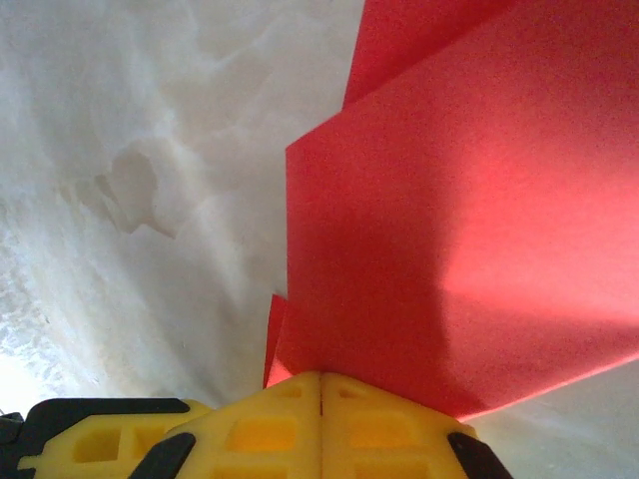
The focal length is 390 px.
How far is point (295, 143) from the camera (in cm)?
7.8
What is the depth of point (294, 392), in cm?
8.0
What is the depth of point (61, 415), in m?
0.101
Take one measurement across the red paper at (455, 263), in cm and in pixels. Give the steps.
Real span ~ 5.9 cm
Edge pixels: (455, 43), (455, 415)
Span in the image = 415 - 43 = 372 px
